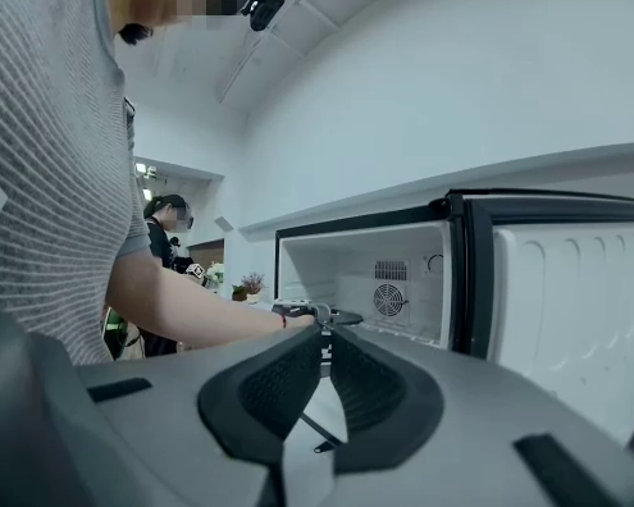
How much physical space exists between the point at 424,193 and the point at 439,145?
0.723 ft

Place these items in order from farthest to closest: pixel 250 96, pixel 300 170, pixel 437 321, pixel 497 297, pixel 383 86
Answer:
pixel 250 96
pixel 300 170
pixel 383 86
pixel 437 321
pixel 497 297

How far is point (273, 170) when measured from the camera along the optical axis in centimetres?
154.0

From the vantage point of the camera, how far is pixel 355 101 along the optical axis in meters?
0.919

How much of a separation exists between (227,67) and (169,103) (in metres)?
0.764

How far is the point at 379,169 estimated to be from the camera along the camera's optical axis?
84.4cm

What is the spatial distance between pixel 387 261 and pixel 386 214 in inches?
9.51

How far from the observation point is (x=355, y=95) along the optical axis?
91.8 cm

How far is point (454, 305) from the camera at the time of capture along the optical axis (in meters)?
0.166

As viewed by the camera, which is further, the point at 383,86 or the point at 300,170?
the point at 300,170

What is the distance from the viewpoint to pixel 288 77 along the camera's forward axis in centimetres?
147.1

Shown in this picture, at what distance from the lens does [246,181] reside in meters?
1.940

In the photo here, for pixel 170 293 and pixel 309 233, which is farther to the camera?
pixel 309 233

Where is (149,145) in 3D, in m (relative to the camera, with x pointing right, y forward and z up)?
(-1.733, 1.441, 1.059)

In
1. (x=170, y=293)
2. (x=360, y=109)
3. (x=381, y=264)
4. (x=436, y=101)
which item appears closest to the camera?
(x=170, y=293)

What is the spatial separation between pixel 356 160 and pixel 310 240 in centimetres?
73.3

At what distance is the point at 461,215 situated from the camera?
0.152 m

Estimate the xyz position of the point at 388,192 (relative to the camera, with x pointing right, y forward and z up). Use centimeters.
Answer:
(33.9, 85.3, 28.4)

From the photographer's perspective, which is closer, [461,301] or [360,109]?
[461,301]

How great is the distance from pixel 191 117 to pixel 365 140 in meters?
2.099

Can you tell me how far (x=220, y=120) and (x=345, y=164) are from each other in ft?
6.466

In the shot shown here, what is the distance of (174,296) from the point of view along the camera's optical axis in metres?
0.240

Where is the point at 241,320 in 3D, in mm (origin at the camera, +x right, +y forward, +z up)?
(-108, 266, -98)
